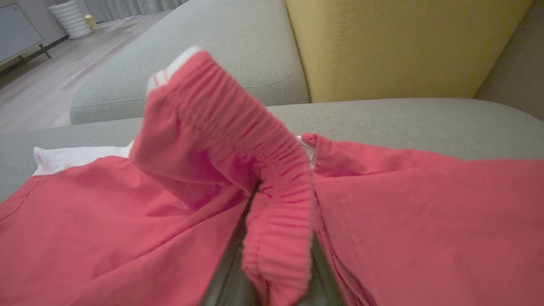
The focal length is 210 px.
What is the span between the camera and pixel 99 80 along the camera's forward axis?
0.47 meters

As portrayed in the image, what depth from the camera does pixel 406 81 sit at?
35.3 centimetres

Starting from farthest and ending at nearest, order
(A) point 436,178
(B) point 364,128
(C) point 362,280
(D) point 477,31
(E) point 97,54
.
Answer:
1. (E) point 97,54
2. (D) point 477,31
3. (B) point 364,128
4. (A) point 436,178
5. (C) point 362,280

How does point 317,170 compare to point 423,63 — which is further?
point 423,63

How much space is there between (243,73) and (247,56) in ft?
0.21

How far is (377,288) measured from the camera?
0.329 ft

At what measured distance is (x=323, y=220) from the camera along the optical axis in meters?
0.13

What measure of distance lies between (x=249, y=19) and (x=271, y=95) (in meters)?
0.40

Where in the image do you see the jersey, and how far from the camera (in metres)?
(425, 204), 0.126 metres

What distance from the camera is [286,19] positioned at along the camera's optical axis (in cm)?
73.6

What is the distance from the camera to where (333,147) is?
156mm

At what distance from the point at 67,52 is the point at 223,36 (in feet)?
8.81

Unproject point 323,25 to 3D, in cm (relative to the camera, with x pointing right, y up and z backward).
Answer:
(8.5, 24.1, -34.4)

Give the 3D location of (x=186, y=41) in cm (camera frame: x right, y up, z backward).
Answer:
(-22.4, 33.7, -53.9)

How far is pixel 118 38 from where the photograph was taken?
2.18 m

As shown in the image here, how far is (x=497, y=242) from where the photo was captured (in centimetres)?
11.1

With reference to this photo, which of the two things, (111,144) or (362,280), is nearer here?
(362,280)

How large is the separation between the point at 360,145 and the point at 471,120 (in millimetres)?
197
